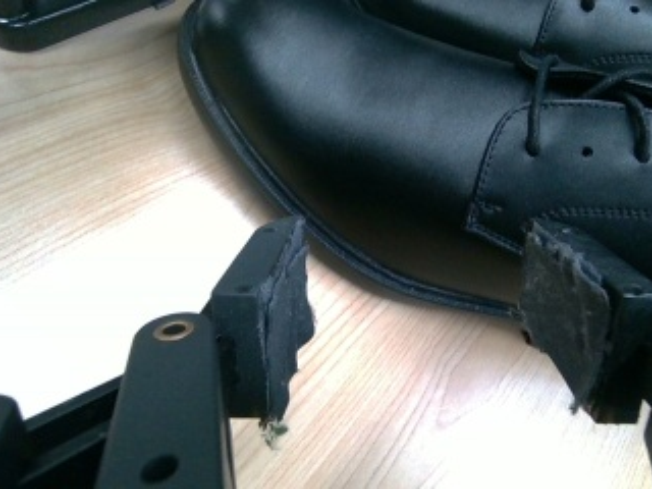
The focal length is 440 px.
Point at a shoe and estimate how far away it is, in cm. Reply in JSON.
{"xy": [408, 143], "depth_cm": 15.4}
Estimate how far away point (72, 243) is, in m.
0.159
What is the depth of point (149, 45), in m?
0.197
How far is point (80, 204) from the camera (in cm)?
16.4
